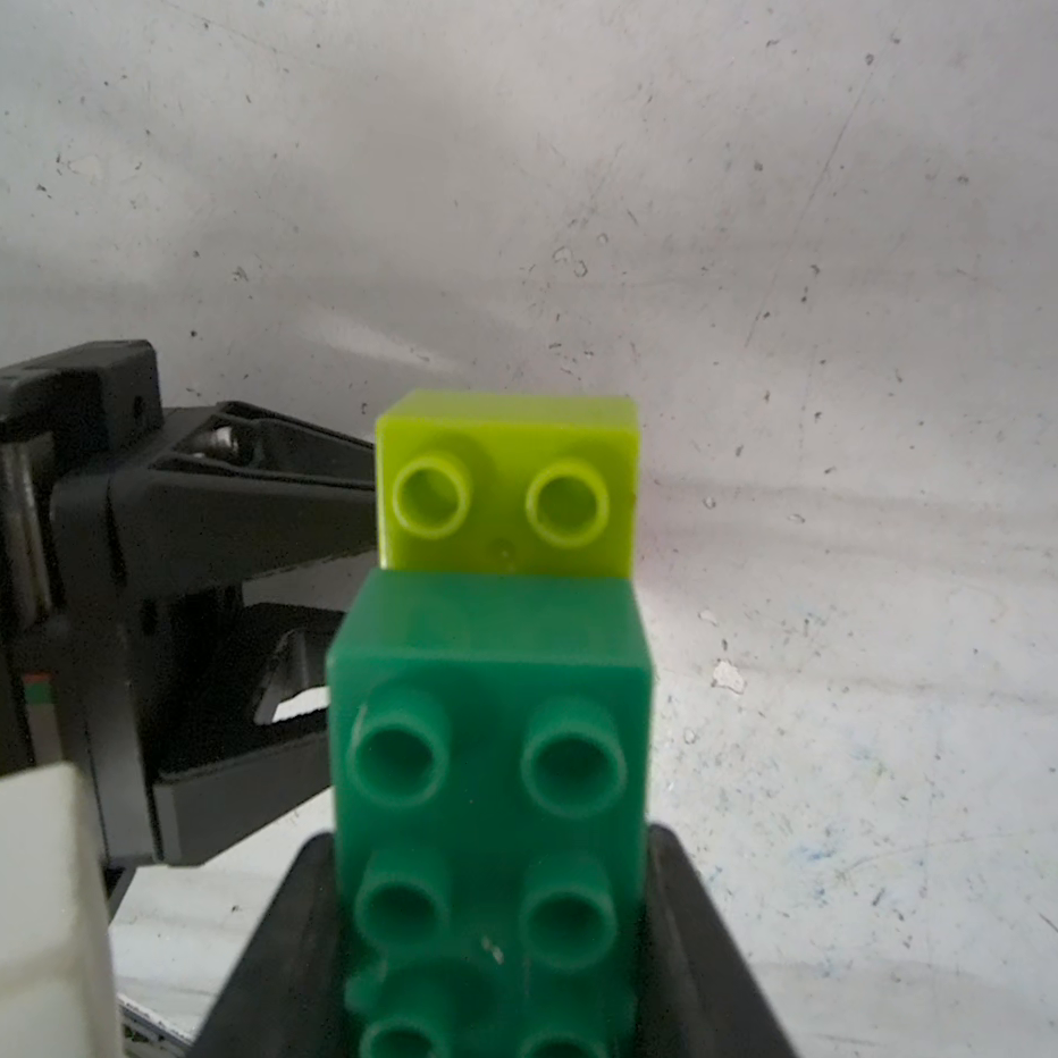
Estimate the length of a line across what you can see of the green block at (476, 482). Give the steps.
Physical span ≈ 2.9 cm
Edge pixels: (377, 479), (636, 488)
Span in pixels = √((636 - 377)² + (488 - 479)²) = 259 px
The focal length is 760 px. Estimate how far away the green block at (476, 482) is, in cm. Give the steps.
Distance from the camera = focal length × physical span / span in pixels = 760 × 2.9 / 259 = 8.5 cm
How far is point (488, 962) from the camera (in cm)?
7.8
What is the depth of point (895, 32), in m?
0.161
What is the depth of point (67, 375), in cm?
13.7
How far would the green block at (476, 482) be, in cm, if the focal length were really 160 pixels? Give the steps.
Distance from the camera = focal length × physical span / span in pixels = 160 × 2.9 / 259 = 1.8 cm
